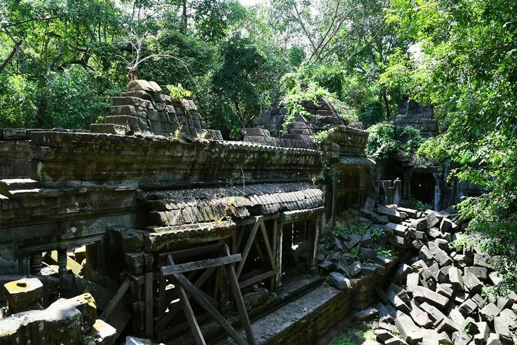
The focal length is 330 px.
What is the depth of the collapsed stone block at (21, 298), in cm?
267.8
